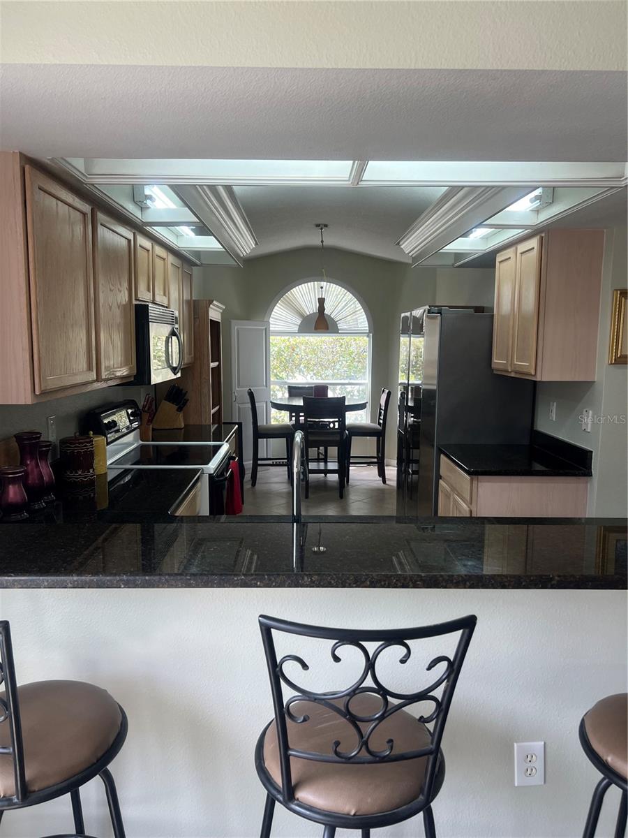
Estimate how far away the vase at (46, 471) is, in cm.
262.7
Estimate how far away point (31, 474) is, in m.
2.42
